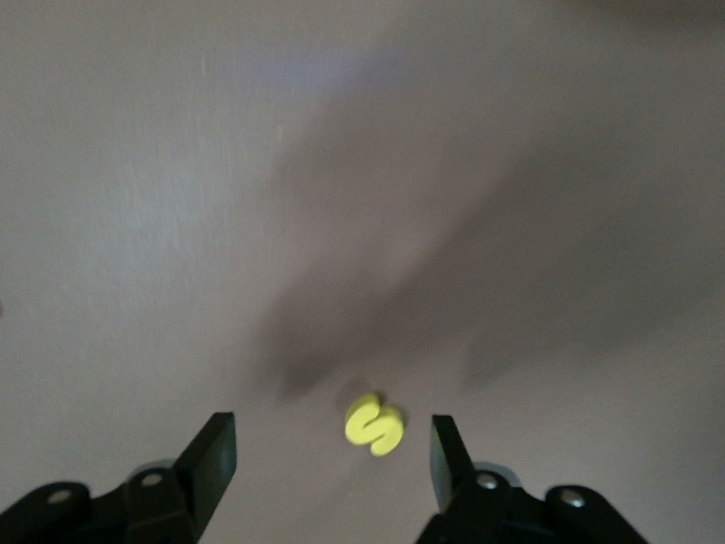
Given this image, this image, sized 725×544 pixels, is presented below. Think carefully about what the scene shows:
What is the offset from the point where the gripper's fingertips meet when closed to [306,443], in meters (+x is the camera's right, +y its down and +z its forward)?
(-0.015, 0.016, 0.031)

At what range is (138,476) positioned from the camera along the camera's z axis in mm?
114

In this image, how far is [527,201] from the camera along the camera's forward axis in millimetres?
171

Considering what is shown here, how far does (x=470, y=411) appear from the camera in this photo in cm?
19.4

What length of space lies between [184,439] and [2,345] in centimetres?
8.3

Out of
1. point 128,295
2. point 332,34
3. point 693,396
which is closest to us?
point 332,34

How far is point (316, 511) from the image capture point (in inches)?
8.04

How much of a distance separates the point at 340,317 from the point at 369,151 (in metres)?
0.067

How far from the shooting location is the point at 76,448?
19.1cm

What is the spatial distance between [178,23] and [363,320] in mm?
128

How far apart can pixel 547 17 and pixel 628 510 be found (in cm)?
22.3

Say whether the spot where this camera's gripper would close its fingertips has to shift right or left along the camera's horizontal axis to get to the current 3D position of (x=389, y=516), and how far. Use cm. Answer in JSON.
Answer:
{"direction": "right", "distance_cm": 2.2}

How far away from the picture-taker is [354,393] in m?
0.190

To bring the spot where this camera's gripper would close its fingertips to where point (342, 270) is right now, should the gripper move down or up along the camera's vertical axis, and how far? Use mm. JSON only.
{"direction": "up", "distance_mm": 61}

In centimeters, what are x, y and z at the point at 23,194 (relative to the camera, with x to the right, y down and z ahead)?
(-12.9, -3.0, 16.4)

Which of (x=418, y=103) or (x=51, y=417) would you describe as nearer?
(x=418, y=103)

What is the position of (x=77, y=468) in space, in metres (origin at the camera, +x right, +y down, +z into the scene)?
(-0.129, 0.087, 0.194)

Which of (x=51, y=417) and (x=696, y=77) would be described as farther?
(x=51, y=417)

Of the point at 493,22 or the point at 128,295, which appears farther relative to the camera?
the point at 128,295

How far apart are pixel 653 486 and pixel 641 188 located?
0.470 feet

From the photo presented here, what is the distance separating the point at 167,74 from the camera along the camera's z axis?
0.156m

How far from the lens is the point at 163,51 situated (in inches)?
6.06

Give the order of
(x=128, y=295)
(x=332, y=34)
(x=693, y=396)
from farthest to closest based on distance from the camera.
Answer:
(x=693, y=396)
(x=128, y=295)
(x=332, y=34)

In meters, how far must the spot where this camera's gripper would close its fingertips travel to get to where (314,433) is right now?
0.034

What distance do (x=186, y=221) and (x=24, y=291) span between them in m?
0.073

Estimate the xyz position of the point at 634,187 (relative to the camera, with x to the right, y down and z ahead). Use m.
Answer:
(0.106, -0.034, 0.171)

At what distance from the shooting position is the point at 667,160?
169 mm
